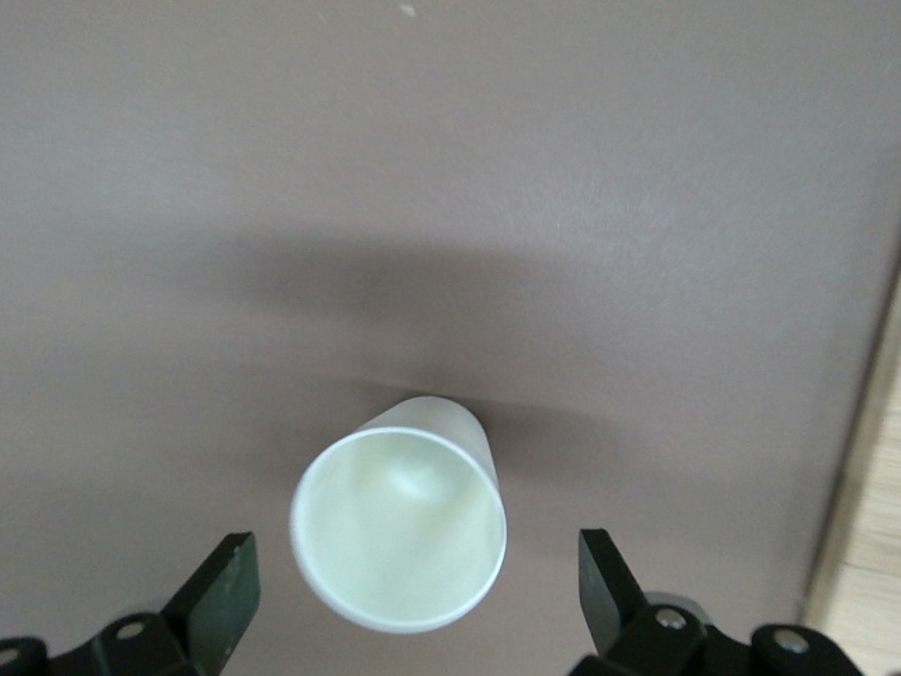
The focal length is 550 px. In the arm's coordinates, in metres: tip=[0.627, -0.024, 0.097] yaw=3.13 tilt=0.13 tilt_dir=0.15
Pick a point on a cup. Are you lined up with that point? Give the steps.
Cup: at (430, 482)
Spot straight below the gripper: (455, 435)
Offset right in the image ~ -0.012 m
Offset up in the image ~ -0.022 m
Image right, in the arm's axes = (cos(yaw), sin(yaw)) = (cos(3.13), sin(3.13)) = (-1.000, 0.012)
Image up, in the arm's axes = (-sin(yaw), cos(yaw)) = (-0.012, -1.000)
Move = offset right * image right + offset up * image up = -0.012 * (-1.000, 0.012) + (-0.022) * (-0.012, -1.000) = (0.012, 0.022) m
Target = tip + move = (0.627, -0.024) + (0.012, 0.022) = (0.639, -0.002) m
Distance to move = sqrt(0.012**2 + 0.022**2) = 0.025 m
Lined up (within 0.02 m)? 0.025 >= 0.02, so no
